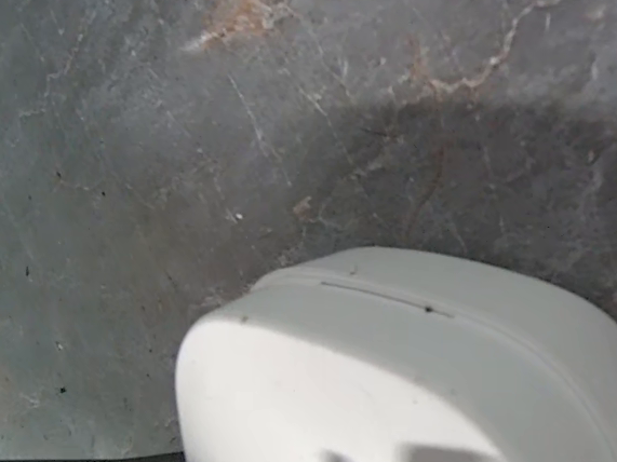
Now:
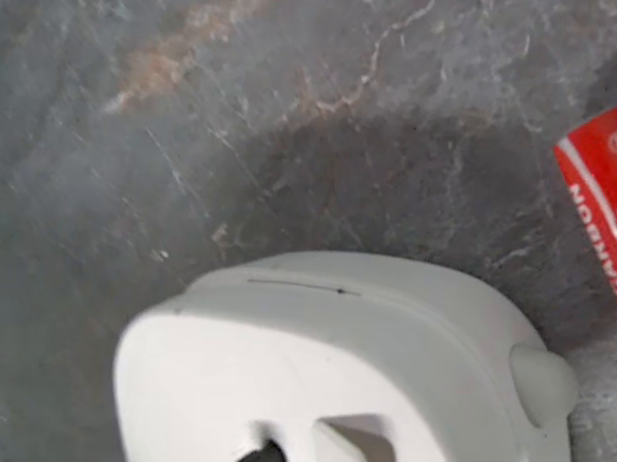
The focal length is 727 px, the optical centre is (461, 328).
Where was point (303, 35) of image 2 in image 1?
out of view
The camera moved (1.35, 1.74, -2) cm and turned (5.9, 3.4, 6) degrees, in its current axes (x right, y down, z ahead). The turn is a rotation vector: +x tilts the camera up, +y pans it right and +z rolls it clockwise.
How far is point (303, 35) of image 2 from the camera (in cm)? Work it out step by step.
Match in image 1: out of view, so can't triangulate
Depth by eye ≈ 14.8 cm
